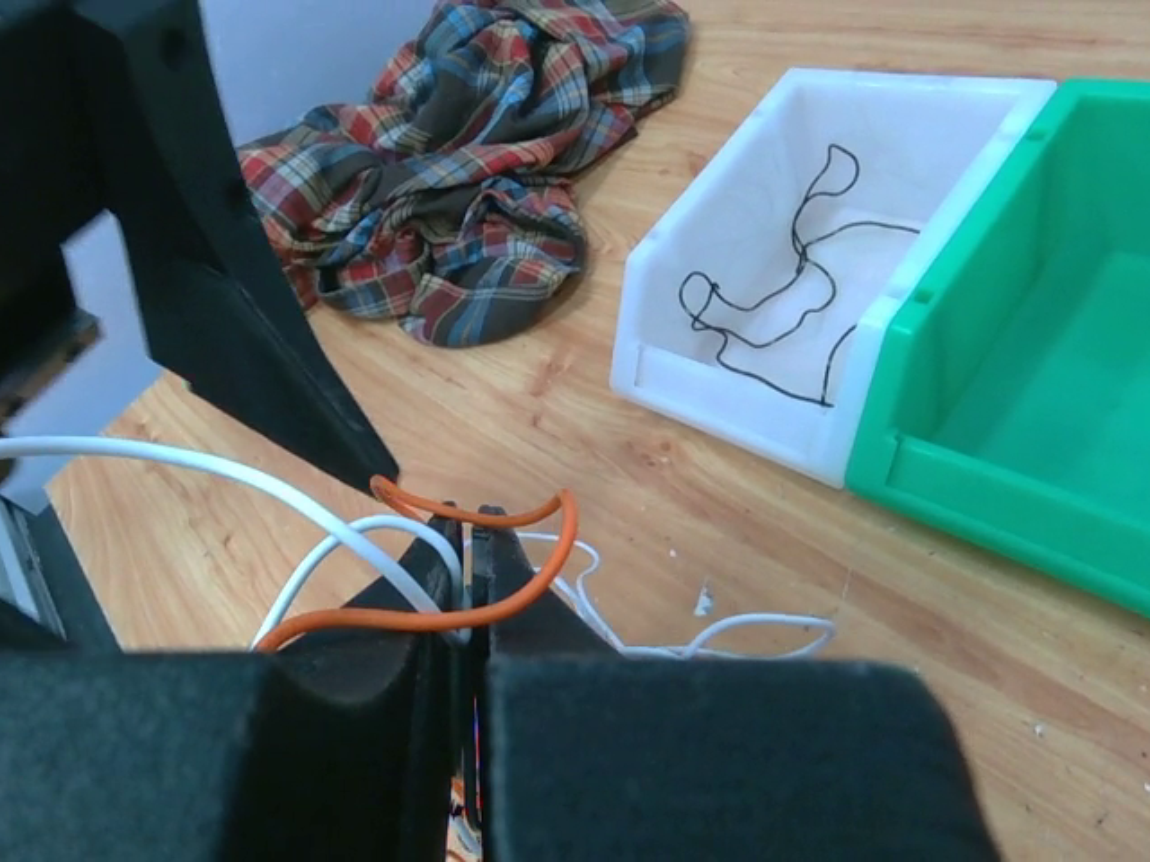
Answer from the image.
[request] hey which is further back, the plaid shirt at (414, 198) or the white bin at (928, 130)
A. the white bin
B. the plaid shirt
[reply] B. the plaid shirt
